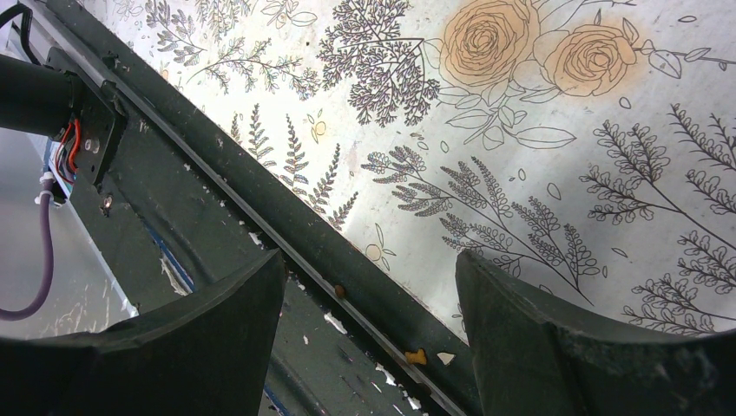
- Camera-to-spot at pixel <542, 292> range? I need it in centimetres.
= 10
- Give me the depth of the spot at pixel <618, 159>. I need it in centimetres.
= 13
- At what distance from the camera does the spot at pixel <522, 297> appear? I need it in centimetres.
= 9
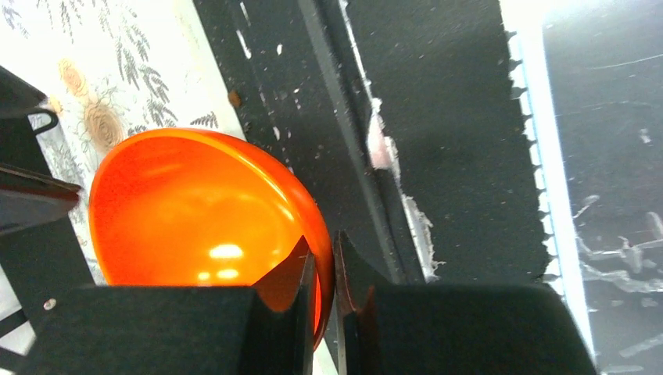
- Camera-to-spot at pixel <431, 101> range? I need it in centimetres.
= 14
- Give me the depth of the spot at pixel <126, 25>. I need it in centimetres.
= 20
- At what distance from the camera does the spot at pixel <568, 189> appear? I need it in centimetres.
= 14
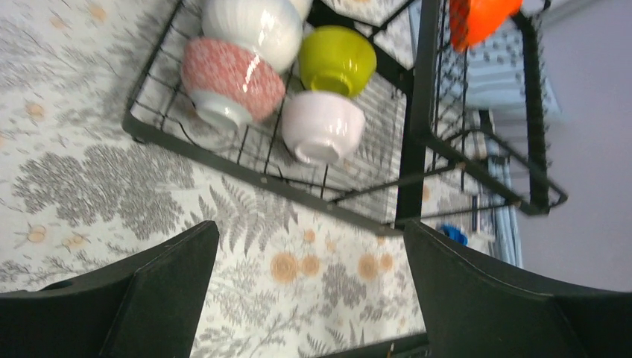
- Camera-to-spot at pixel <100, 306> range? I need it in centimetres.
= 7
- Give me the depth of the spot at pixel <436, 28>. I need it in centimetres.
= 26
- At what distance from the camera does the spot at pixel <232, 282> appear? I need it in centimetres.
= 37
